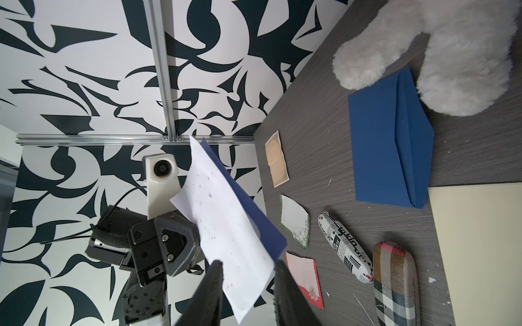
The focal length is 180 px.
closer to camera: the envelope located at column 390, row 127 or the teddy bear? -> The teddy bear
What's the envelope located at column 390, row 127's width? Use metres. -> About 0.148 metres
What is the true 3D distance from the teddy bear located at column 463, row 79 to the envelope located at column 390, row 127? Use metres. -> About 0.144 metres
